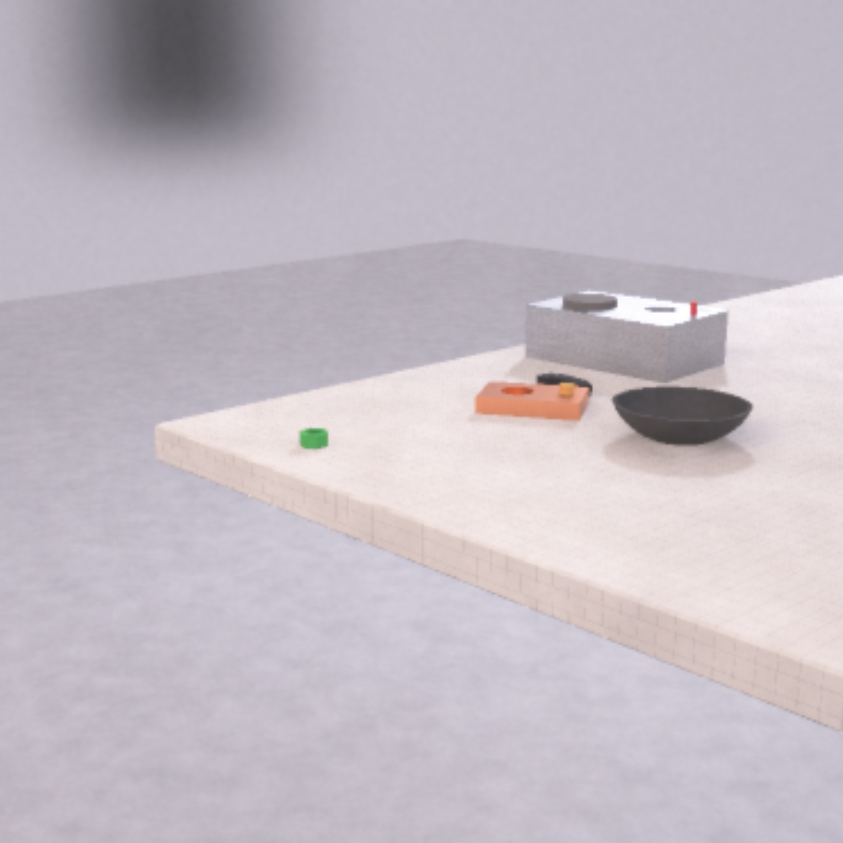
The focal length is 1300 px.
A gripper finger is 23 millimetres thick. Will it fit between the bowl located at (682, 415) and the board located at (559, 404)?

yep

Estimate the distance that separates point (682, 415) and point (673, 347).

about 142 millimetres

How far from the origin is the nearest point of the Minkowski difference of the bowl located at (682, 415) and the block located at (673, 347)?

about 114 millimetres

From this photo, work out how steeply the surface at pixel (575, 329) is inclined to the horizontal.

about 90 deg

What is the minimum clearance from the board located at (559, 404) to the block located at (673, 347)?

about 100 millimetres

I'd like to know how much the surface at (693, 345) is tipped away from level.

about 90 deg

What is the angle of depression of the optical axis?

about 16 deg

